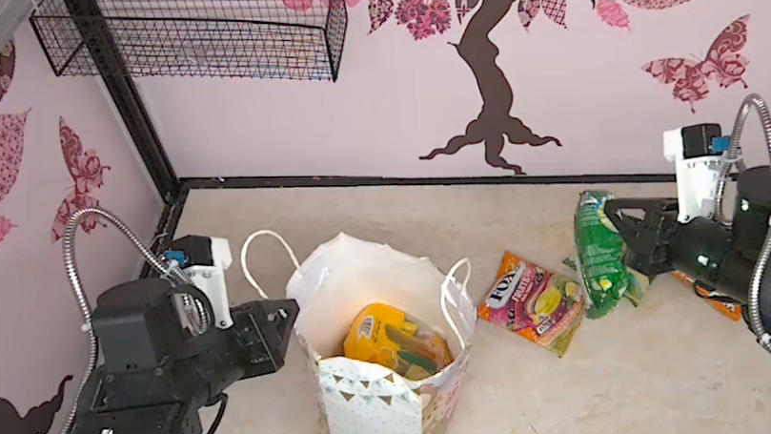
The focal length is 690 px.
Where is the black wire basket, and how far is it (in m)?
(270, 1), 0.968 m
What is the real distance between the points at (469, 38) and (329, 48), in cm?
28.6
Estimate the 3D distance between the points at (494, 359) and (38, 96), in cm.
68.1
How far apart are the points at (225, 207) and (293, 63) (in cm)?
41.3
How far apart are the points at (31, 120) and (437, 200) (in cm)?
60.8
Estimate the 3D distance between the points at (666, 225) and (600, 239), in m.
0.109
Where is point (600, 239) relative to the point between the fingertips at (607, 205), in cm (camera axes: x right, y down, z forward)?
-0.7, 3.7, 0.2
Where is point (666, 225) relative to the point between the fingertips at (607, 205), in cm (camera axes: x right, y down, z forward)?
3.6, 2.4, -9.8
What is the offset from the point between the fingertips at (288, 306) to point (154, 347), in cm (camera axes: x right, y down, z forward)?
-5.0, 1.3, -20.9
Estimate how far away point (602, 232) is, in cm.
74.4
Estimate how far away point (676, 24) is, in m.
1.065
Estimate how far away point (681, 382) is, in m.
0.986
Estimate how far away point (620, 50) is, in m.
1.091
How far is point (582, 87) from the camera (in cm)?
115.7
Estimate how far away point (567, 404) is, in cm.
96.4
